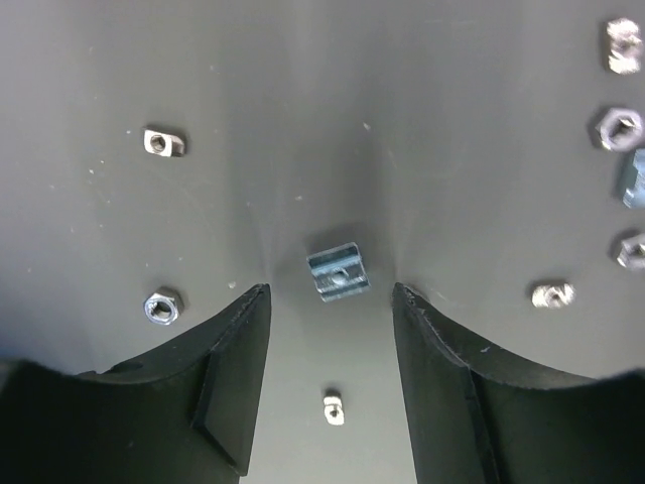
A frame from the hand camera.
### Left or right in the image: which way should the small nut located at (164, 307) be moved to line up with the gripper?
right

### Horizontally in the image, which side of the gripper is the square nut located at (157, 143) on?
left

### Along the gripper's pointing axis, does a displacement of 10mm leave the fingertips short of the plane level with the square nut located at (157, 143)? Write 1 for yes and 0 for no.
1

